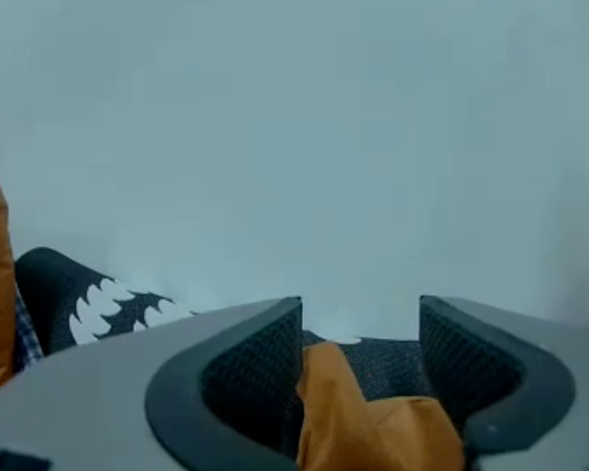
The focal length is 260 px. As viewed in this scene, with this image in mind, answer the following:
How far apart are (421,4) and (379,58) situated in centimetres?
8.1

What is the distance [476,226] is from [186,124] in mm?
298

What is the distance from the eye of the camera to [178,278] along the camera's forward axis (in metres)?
0.267

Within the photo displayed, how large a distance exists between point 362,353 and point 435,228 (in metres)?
0.131

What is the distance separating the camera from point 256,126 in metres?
0.225

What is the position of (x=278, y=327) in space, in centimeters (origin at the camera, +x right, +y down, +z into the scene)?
(-0.6, 3.0, 8.7)

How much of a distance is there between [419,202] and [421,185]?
1.6 cm

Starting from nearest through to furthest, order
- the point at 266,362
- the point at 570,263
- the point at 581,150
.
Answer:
1. the point at 266,362
2. the point at 581,150
3. the point at 570,263

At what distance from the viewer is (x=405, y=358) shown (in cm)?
21.7

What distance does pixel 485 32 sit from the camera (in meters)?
0.166

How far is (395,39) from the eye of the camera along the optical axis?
18.6cm

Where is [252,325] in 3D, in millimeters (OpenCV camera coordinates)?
(-13, 27, 80)

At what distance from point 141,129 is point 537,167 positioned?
16.30 inches

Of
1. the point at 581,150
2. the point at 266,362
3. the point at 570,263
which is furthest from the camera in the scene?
the point at 570,263

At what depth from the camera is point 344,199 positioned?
228 millimetres

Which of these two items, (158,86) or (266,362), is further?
(158,86)

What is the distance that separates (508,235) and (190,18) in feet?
1.313

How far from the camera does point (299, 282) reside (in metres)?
0.249

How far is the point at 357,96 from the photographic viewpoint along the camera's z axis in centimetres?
20.6

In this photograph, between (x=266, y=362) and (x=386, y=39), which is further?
(x=386, y=39)

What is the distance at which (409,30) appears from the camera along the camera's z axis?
182 millimetres

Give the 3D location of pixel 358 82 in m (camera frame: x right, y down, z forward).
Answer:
(0.053, -0.136, 0.202)

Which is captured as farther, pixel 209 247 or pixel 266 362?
pixel 209 247
